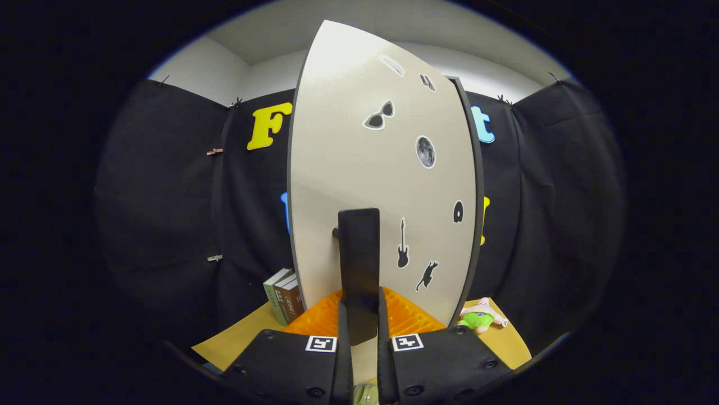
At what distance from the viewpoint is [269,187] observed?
81.6cm

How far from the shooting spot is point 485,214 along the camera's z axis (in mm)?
935

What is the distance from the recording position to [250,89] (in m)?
0.81

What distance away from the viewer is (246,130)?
2.583ft

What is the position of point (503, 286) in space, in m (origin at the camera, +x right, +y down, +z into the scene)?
(1.050, 0.661, 0.982)

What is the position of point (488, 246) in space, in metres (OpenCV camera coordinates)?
(0.798, 0.270, 0.966)

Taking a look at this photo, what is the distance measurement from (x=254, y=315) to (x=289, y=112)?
1.13 metres

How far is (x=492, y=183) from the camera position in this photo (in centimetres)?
89.9

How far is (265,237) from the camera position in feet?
2.74

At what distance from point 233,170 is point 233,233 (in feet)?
1.27

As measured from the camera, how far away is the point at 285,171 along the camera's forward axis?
2.641ft

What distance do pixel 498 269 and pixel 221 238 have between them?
1.77 metres

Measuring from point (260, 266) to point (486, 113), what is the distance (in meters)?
1.73

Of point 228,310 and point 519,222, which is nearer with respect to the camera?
point 228,310

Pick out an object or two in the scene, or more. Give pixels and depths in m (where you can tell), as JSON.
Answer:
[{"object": "orange mat", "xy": [320, 320]}, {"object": "desk", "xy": [505, 343]}, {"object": "cabinet door", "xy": [365, 169]}, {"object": "pink-and-green plush toy", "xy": [480, 318], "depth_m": 0.448}]

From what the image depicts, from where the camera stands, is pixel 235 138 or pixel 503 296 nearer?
pixel 235 138

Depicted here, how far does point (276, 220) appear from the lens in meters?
0.83
